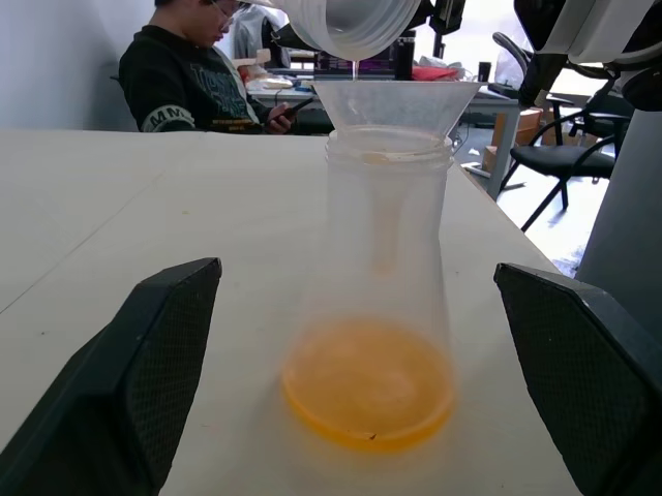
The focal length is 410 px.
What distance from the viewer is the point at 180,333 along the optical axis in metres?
0.073

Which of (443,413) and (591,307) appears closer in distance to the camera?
(591,307)

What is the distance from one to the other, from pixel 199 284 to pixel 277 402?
0.125 metres

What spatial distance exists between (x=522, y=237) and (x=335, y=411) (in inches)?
10.87

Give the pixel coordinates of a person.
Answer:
(198, 76)

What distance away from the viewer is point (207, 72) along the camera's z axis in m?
0.980

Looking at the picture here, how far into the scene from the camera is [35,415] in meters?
0.054

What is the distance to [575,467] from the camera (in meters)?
0.071

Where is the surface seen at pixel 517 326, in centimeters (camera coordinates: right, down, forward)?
(4.2, 1.7, 9.2)

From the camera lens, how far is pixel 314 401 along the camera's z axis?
0.618ft

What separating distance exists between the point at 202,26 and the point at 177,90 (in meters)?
0.192

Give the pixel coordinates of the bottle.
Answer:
(377,289)

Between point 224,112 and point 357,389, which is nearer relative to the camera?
point 357,389

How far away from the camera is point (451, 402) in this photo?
0.191 m

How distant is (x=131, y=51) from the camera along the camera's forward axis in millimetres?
891

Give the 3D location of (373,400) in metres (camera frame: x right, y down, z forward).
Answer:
(0.020, 0.071, 0.191)

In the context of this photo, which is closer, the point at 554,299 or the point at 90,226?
the point at 554,299

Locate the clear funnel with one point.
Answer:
(388,104)

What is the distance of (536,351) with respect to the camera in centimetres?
8.3

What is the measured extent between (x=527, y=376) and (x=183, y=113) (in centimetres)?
91.2
